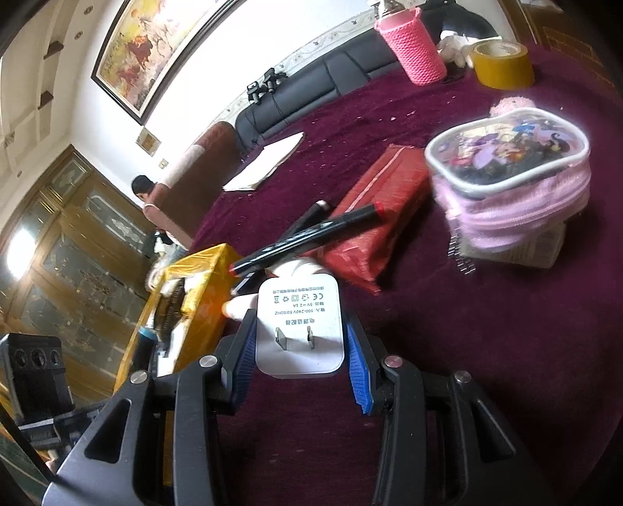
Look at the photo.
pixel column 411, row 97 camera distance: 0.298 m.
the white square plug-in power adapter @ column 298, row 323 z distance from camera: 0.109 m.
viewer distance to pixel column 237, row 385: 0.071 m.
